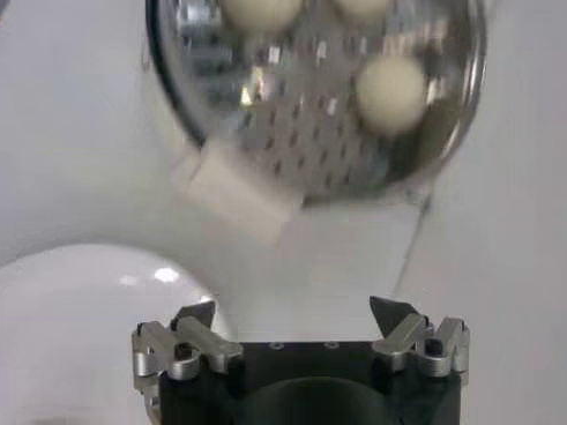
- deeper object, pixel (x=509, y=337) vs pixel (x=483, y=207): Pixel (x=483, y=207).
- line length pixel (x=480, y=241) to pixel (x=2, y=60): 23.4 inches.
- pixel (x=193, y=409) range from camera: 5.0 inches.
